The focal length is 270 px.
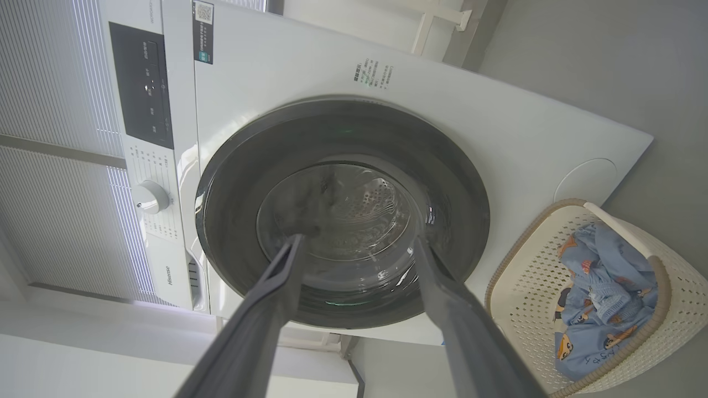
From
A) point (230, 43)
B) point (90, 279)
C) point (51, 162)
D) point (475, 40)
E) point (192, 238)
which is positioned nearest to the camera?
point (230, 43)

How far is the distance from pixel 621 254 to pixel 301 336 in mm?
1738

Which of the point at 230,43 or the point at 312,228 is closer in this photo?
the point at 230,43

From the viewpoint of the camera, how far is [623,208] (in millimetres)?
433

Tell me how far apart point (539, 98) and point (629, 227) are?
0.199 meters

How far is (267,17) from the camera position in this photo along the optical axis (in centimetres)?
30.5

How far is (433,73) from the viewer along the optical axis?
0.341 meters

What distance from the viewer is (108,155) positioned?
1.171m

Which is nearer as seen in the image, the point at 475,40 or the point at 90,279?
the point at 475,40

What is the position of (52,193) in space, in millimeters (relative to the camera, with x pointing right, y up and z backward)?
(-1420, 36, -1236)

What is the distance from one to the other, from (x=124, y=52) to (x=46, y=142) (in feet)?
4.319

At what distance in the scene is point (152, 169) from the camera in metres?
0.408

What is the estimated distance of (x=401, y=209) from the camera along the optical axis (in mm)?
494

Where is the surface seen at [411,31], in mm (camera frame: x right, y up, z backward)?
(228, 631, -993)

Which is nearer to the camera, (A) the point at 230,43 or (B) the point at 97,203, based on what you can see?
(A) the point at 230,43

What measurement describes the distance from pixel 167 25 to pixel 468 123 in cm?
39.8

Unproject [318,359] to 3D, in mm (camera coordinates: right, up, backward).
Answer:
(-197, -989, -1680)

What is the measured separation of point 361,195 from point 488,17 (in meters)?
0.842

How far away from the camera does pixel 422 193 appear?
1.339 ft

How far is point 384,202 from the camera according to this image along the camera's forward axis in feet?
1.620

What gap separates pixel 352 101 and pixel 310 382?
5.363 feet

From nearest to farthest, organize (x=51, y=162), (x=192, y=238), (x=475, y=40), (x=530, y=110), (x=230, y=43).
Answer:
(x=230, y=43)
(x=530, y=110)
(x=192, y=238)
(x=475, y=40)
(x=51, y=162)

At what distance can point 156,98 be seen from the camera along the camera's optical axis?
13.96 inches
